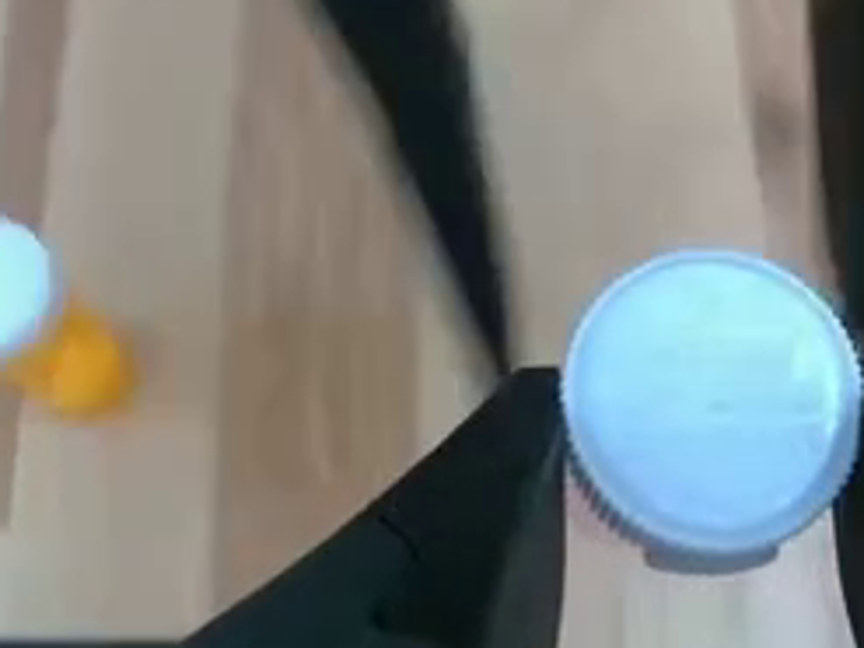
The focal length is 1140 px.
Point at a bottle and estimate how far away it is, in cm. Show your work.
Location: (711, 401)
Opposite edges: (711, 250), (711, 572)
Span in pixels = 572 - 250 = 322 px
True span ≈ 2.7 cm
Depth = focal length * true span / span in pixels = 1140 * 2.7 / 322 = 9.6 cm
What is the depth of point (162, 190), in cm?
28.0
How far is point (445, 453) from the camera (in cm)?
8.4
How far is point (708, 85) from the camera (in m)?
0.303
